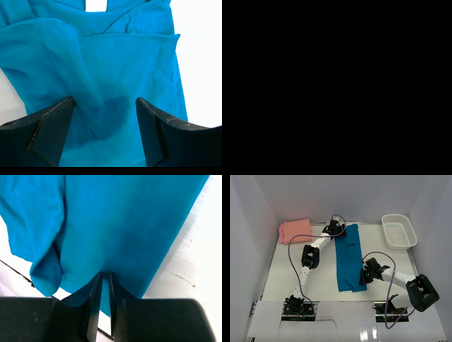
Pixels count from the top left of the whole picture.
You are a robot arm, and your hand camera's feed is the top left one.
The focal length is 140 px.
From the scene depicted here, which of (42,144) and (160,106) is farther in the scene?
(160,106)

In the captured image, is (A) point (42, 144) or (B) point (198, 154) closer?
(B) point (198, 154)

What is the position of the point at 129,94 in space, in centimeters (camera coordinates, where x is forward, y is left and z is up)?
(16.3, -2.6, -1.2)

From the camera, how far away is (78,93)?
0.479 feet

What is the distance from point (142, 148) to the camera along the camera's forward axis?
176 millimetres

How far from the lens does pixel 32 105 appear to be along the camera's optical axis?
132 millimetres

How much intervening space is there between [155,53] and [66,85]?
11.7cm

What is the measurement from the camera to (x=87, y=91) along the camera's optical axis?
147 millimetres

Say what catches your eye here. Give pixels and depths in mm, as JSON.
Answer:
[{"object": "cloth", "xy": [114, 62], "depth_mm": 154}]

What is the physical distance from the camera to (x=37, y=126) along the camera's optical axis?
0.261 feet

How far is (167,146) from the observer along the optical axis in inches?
2.72

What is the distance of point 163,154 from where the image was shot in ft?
0.246

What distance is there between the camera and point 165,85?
182mm

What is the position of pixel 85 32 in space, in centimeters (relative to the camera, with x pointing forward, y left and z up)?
(14.7, 2.5, 5.7)

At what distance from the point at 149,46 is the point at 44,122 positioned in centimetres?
14.4

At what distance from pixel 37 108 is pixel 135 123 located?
112 millimetres

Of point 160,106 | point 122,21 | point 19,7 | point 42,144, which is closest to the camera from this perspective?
point 42,144

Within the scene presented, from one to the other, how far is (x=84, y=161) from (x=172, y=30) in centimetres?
19.9
